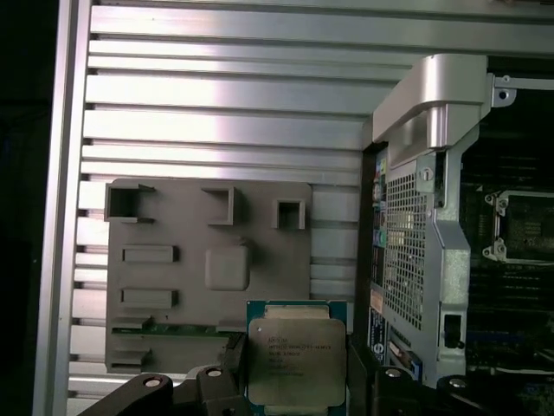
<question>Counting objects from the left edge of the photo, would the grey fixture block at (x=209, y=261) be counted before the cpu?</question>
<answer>yes</answer>
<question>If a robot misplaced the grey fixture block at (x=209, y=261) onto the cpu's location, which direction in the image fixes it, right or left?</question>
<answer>left</answer>
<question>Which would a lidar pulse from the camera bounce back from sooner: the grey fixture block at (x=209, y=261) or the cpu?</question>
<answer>the cpu</answer>
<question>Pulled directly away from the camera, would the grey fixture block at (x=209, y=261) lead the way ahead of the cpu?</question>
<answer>yes</answer>
